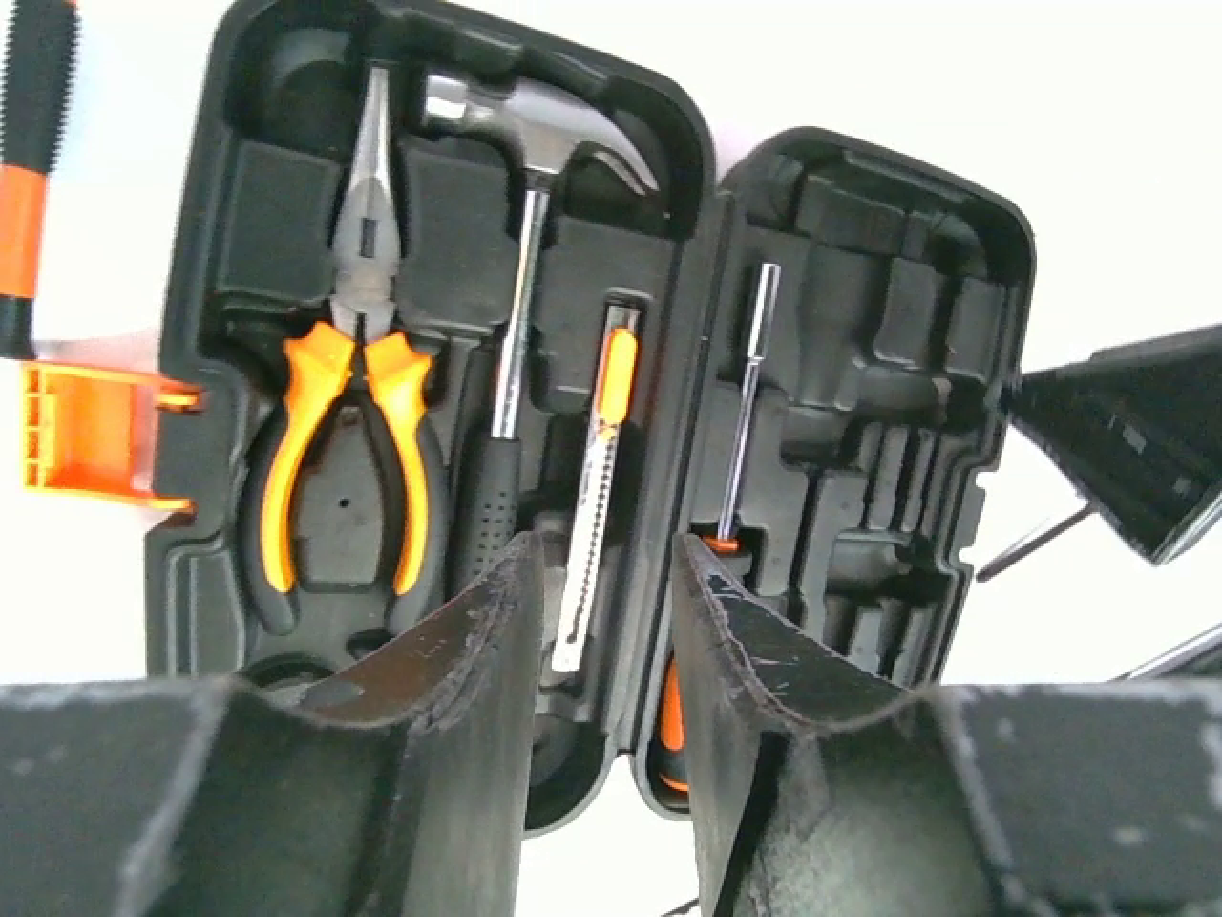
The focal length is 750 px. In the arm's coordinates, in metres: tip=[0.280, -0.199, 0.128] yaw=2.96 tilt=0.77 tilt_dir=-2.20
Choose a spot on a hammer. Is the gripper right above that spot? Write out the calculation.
Hammer: at (520, 287)
Where the gripper would land: (499, 469)
Offset right in the picture ≈ 0.009 m
Offset up in the picture ≈ 0.055 m
Picture right, in the arm's axes = (cos(yaw), sin(yaw)) = (cos(2.96), sin(2.96)) = (-0.984, 0.181)
Picture up, in the arm's axes = (-sin(yaw), cos(yaw)) = (-0.181, -0.984)
Move = offset right · picture right + offset up · picture up = 0.009 · (-0.984, 0.181) + 0.055 · (-0.181, -0.984) = (-0.019, -0.052) m
Target = tip + move = (0.280, -0.199) + (-0.019, -0.052) = (0.261, -0.251) m
Length of the move = √((-0.019)² + (-0.052)²) = 0.055 m
Lined up (within 0.02 m)? 0.055 ≥ 0.02, so no
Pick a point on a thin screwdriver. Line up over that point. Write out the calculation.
Thin screwdriver: at (751, 383)
Where the gripper would land: (499, 469)
Offset right in the picture ≈ 0.093 m
Offset up in the picture ≈ 0.022 m
Picture right, in the arm's axes = (cos(yaw), sin(yaw)) = (cos(2.96), sin(2.96)) = (-0.984, 0.181)
Picture up, in the arm's axes = (-sin(yaw), cos(yaw)) = (-0.181, -0.984)
Move = offset right · picture right + offset up · picture up = 0.093 · (-0.984, 0.181) + 0.022 · (-0.181, -0.984) = (-0.095, -0.005) m
Target = tip + move = (0.280, -0.199) + (-0.095, -0.005) = (0.185, -0.204) m
Length of the move = √((-0.095)² + (-0.005)²) = 0.095 m
Lined up before moving (within 0.02 m)? 0.095 ≥ 0.02, so no
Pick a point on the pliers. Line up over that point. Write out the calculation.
Pliers: at (310, 404)
Where the gripper would land: (499, 469)
Offset right in the picture ≈ -0.052 m
Offset up in the picture ≈ 0.024 m
Picture right, in the arm's axes = (cos(yaw), sin(yaw)) = (cos(2.96), sin(2.96)) = (-0.984, 0.181)
Picture up, in the arm's axes = (-sin(yaw), cos(yaw)) = (-0.181, -0.984)
Move = offset right · picture right + offset up · picture up = -0.052 · (-0.984, 0.181) + 0.024 · (-0.181, -0.984) = (0.047, -0.033) m
Target = tip + move = (0.280, -0.199) + (0.047, -0.033) = (0.327, -0.232) m
Length of the move = √(0.047² + (-0.033)²) = 0.057 m
Lined up before moving (within 0.02 m)? 0.057 ≥ 0.02, so no
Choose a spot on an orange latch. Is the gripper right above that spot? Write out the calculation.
Orange latch: at (77, 430)
Where the gripper would land: (499, 469)
Offset right in the picture ≈ -0.113 m
Offset up in the picture ≈ 0.017 m
Picture right, in the arm's axes = (cos(yaw), sin(yaw)) = (cos(2.96), sin(2.96)) = (-0.984, 0.181)
Picture up, in the arm's axes = (-sin(yaw), cos(yaw)) = (-0.181, -0.984)
Move = offset right · picture right + offset up · picture up = -0.113 · (-0.984, 0.181) + 0.017 · (-0.181, -0.984) = (0.108, -0.037) m
Target = tip + move = (0.280, -0.199) + (0.108, -0.037) = (0.388, -0.236) m
Length of the move = √(0.108² + (-0.037)²) = 0.114 m
Lined up (within 0.02 m)? 0.114 ≥ 0.02, so no
